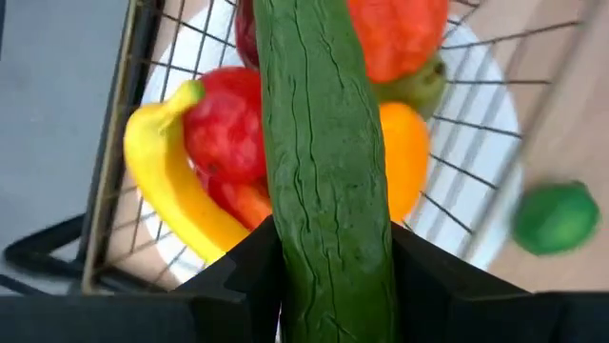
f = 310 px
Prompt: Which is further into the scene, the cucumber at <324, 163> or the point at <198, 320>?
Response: The cucumber at <324, 163>.

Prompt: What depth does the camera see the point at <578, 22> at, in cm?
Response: ~23.9 cm.

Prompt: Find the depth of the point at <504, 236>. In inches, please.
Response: ~11.1 in.

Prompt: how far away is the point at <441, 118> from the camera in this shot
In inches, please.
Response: ~10.3 in.

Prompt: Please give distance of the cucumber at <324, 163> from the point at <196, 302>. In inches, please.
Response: ~2.0 in.

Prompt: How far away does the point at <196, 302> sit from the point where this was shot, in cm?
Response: ~3.5 cm.

